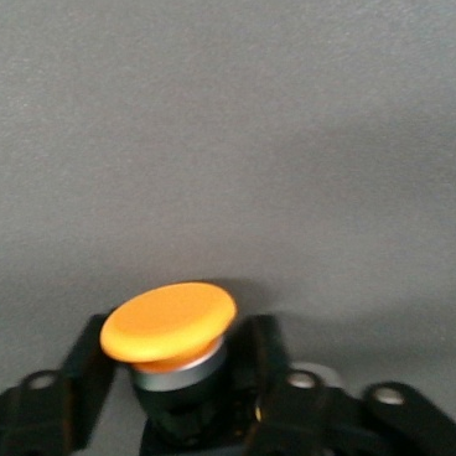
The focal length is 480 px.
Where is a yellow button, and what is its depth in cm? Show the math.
Position in the image: (170, 325)
Opposite edges: (111, 355), (229, 296)
Size in pixels = √((229 - 111)² + (355 - 296)²) = 132 px
True size ≈ 3.8 cm
Depth = focal length · true size / size in pixels = 480 · 3.8 / 132 = 13.8 cm
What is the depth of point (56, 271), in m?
0.16
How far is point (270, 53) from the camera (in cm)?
15.0
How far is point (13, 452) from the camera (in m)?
0.08
